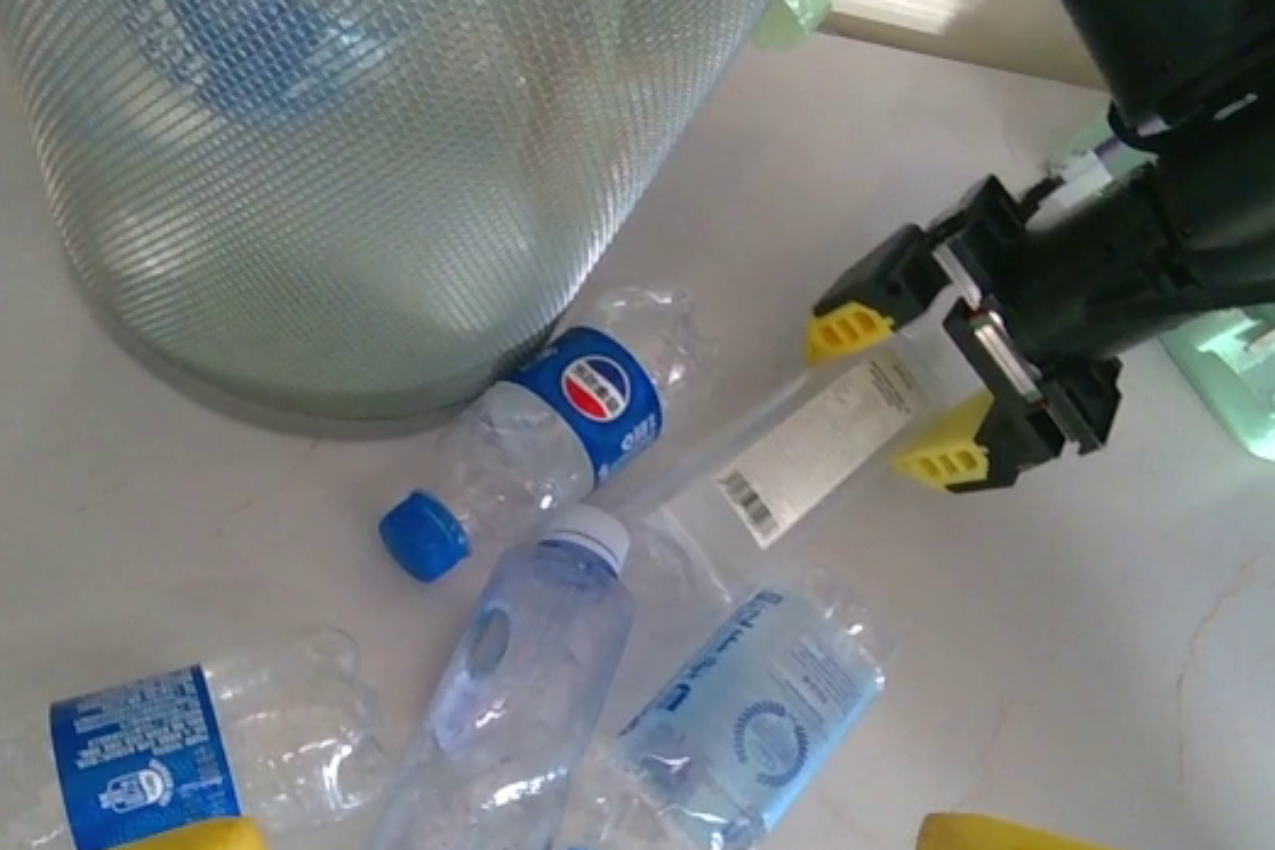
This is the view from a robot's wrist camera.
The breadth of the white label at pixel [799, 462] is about 3.4 cm.
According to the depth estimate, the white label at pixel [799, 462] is 38.1 cm from the camera.
